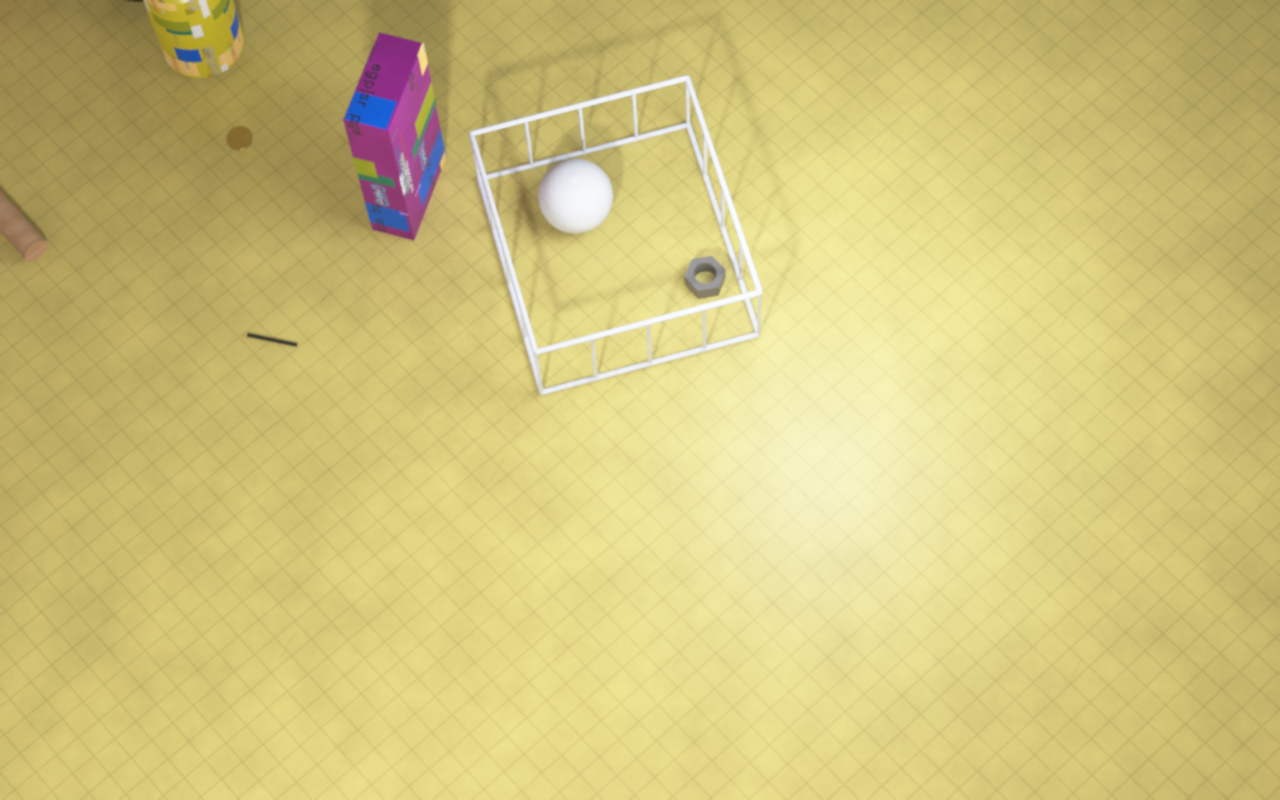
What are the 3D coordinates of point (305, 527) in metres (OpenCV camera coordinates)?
(-0.287, 0.109, 2.192)

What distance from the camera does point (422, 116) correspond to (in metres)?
2.218

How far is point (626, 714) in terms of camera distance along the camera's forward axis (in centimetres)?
211.5

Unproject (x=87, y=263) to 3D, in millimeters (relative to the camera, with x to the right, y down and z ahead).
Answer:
(-498, -123, 2304)

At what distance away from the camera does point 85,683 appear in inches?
84.25

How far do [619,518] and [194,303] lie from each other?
0.435 metres

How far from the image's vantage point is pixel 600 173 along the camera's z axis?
2264mm

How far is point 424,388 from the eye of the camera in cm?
224.3

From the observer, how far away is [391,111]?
213.3 cm

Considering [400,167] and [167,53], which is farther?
[167,53]

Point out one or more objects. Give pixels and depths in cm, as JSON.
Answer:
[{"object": "box", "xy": [395, 135], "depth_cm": 214.9}, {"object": "nut", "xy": [705, 267], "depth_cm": 227.4}]

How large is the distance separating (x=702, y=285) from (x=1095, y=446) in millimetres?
370

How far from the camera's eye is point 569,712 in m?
2.117

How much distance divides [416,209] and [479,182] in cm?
7.2

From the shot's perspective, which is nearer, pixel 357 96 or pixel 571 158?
pixel 357 96

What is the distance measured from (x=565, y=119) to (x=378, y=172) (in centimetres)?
22.6

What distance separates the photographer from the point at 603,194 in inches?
88.88

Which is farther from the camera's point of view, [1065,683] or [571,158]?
[571,158]
